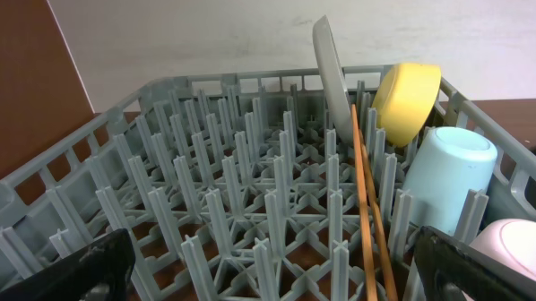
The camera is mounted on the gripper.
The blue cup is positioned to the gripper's right.
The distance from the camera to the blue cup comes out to 25.1 cm.
